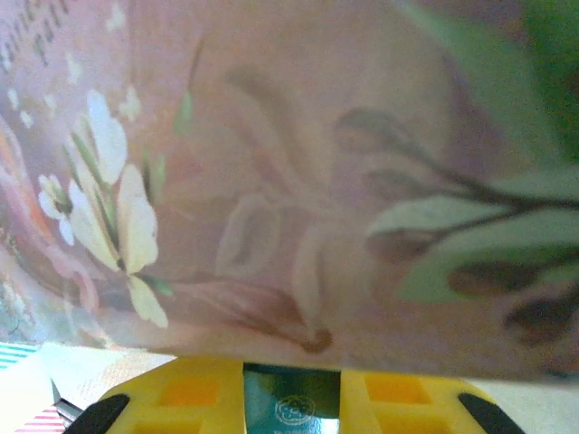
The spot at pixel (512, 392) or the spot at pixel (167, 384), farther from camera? spot at pixel (512, 392)
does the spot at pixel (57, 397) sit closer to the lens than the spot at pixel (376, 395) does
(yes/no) No.
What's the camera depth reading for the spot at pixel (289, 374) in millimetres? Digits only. 71
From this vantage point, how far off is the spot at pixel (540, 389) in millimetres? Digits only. 108
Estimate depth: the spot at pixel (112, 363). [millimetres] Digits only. 328
